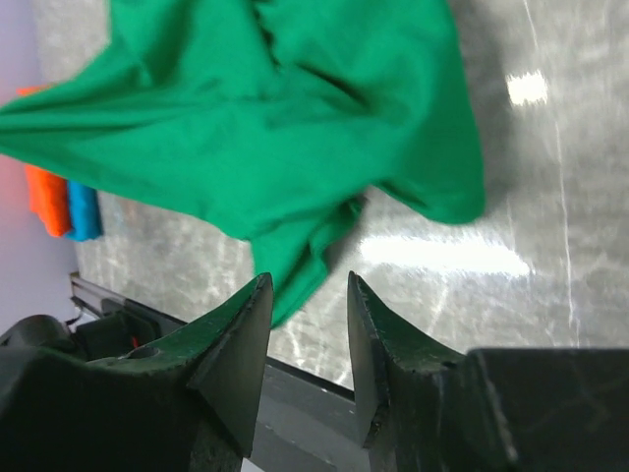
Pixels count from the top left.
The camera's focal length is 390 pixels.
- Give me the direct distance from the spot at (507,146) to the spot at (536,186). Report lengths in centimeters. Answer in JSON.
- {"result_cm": 2.2}
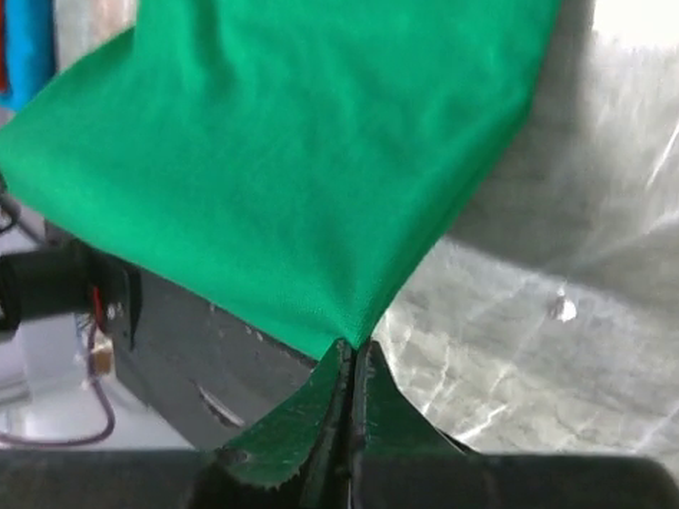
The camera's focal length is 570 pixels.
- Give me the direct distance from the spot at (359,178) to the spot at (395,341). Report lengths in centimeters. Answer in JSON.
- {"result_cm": 8.4}
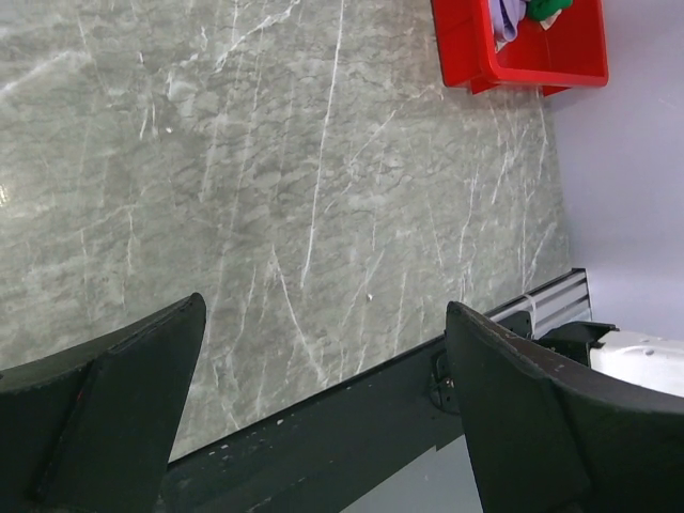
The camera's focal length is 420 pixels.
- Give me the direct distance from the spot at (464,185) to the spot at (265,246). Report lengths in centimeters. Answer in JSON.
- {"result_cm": 28.5}
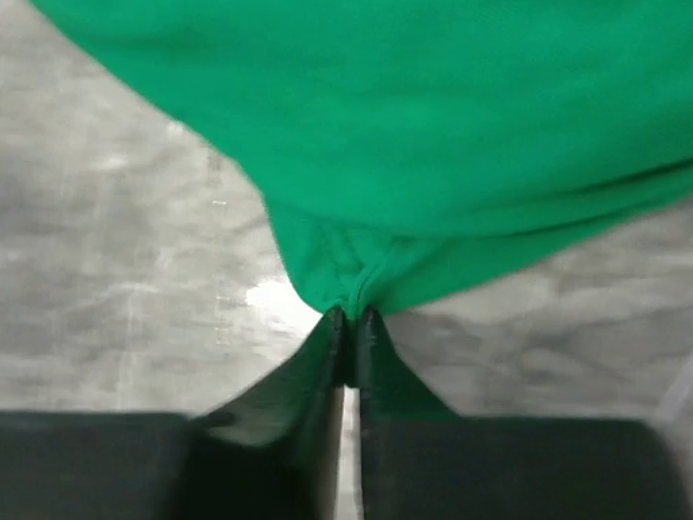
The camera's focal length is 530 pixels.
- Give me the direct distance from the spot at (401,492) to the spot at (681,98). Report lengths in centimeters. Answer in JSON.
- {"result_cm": 11.3}
